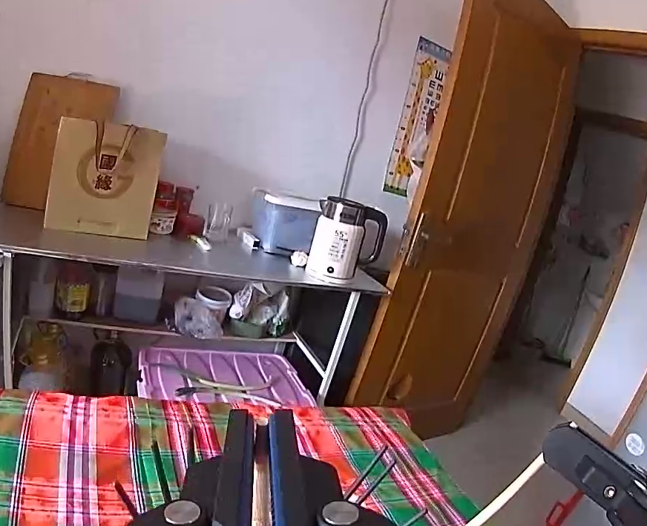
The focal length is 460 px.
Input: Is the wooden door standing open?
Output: Yes, the wooden door is standing open.
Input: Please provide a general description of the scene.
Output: The photo shows a room with a cloth-covered surface in the foreground and a metal table against a pale wall. The table holds a bag, a kettle and various containers, with further items stored beneath it. A wooden door and a passage beyond it are visible on the right.
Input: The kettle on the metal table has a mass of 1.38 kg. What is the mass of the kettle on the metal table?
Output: The kettle has a mass of 1.38 kg.
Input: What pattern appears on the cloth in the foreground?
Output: The cloth has a plaid pattern.
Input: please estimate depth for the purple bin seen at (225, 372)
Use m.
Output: The camera sees the purple bin seen at (225, 372) at a depth of 1.43 meters.
